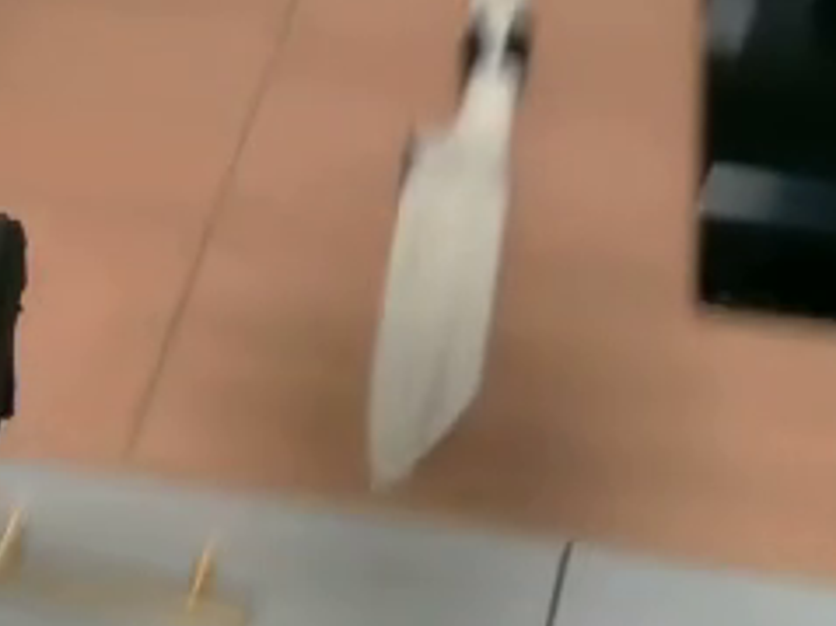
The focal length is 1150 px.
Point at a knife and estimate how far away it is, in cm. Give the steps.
Position in the image: (442, 274)
Edges: (400, 213), (500, 230)
Apparent size = √((500 - 400)² + (230 - 213)²) = 101 px
Real size ≈ 4.0 cm
Depth = focal length · real size / apparent size = 1150 · 4.0 / 101 = 45.5 cm
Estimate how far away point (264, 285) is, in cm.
44.2
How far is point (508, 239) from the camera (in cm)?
44.8
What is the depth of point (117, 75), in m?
0.513
